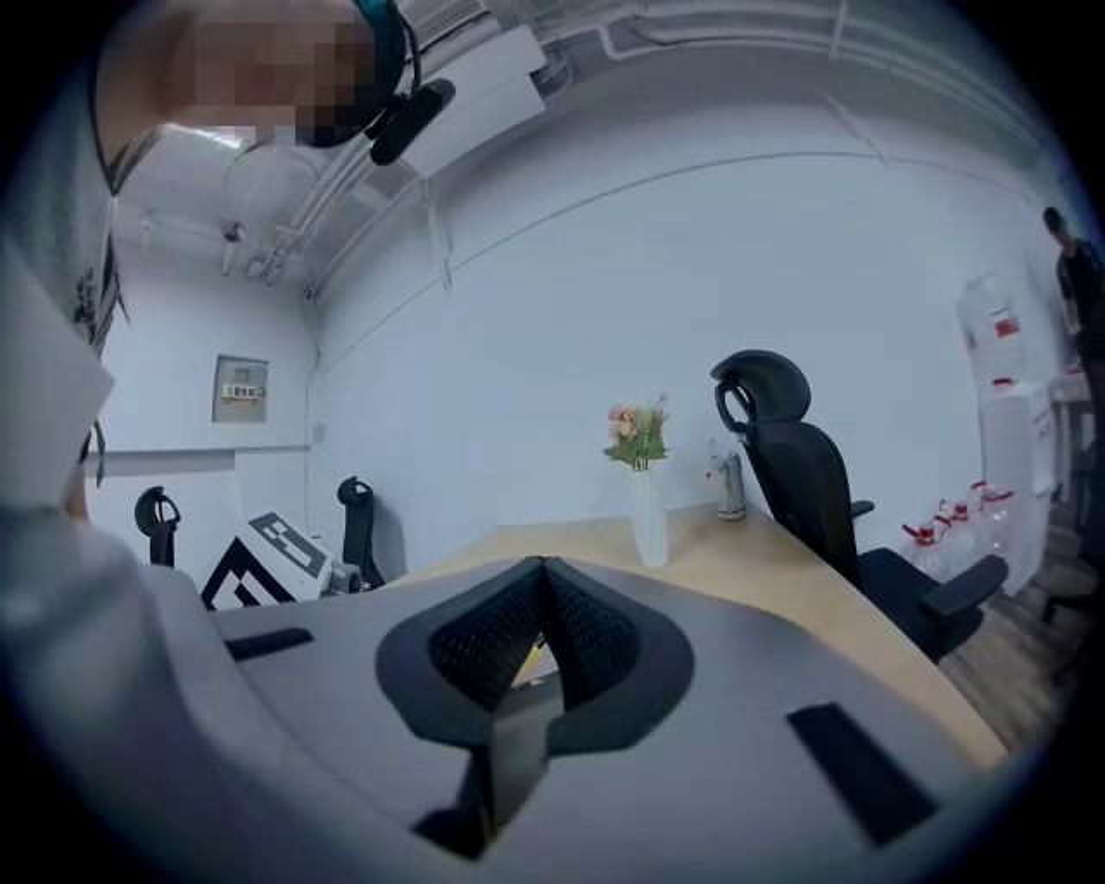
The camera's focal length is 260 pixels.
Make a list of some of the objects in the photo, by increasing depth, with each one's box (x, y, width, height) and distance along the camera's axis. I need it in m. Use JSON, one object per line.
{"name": "white flower vase", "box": [630, 470, 38, 98], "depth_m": 0.491}
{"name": "black office chair", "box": [337, 477, 48, 113], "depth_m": 1.295}

